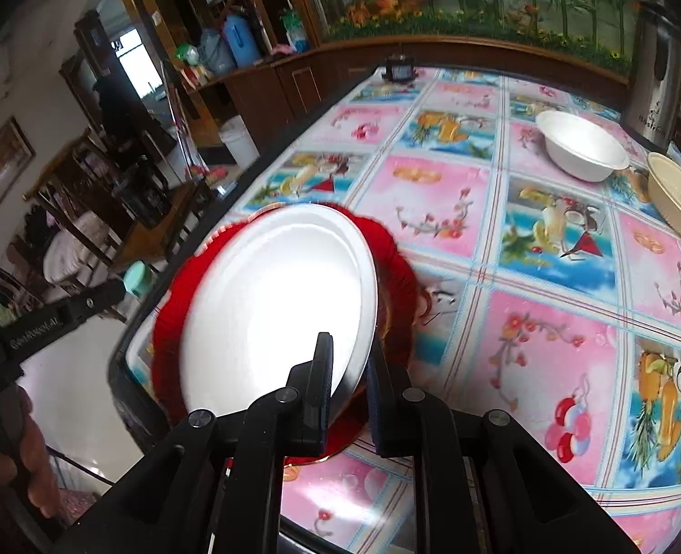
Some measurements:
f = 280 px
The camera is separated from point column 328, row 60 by 112.7 cm.
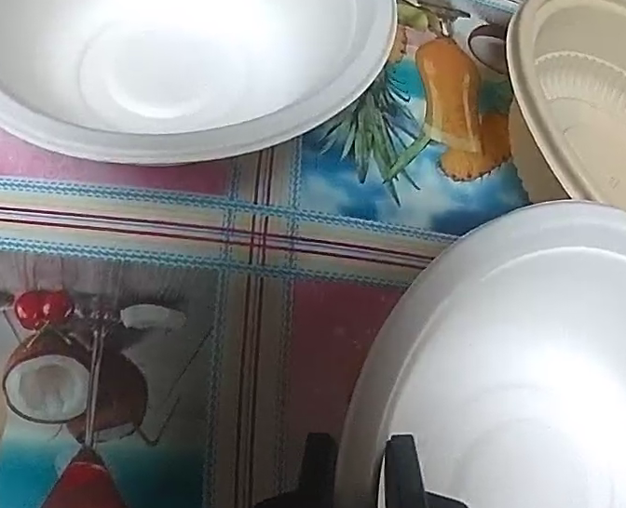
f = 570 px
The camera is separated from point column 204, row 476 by 14.2 cm.
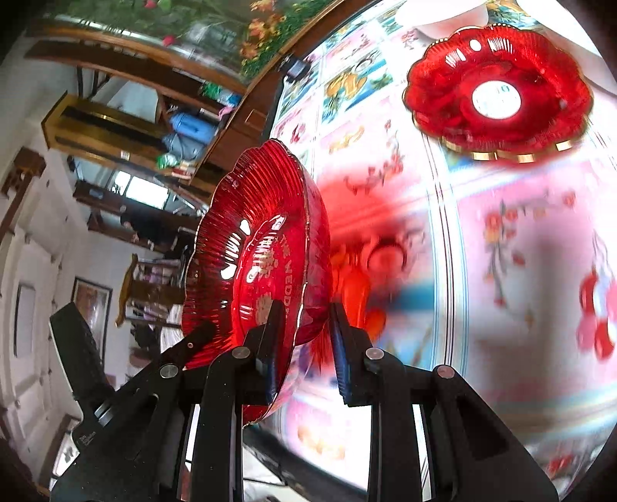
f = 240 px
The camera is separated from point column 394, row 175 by 17.9 cm.
